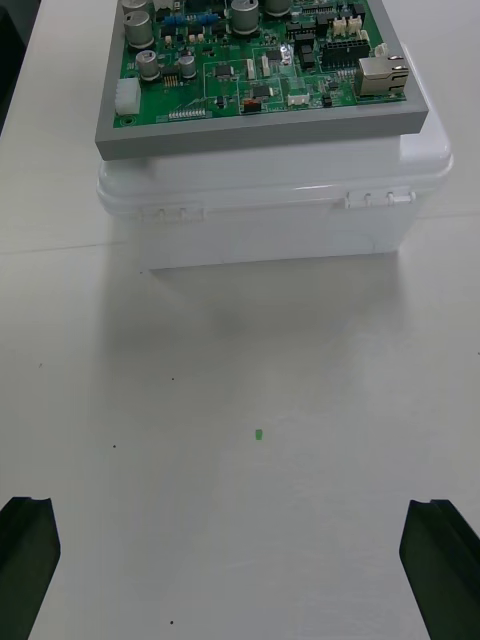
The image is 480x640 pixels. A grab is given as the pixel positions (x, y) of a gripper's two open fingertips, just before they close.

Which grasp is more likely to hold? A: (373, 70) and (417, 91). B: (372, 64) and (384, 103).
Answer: B

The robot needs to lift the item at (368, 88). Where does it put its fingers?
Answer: [[314, 83], [444, 84]]

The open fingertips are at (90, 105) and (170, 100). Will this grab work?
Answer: Yes

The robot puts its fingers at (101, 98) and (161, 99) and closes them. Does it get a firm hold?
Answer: Yes

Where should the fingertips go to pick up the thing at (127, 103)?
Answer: [[102, 102], [158, 99]]

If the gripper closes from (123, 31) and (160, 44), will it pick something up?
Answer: Yes

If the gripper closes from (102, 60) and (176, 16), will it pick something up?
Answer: Yes

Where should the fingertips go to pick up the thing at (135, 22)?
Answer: [[112, 44], [169, 31]]

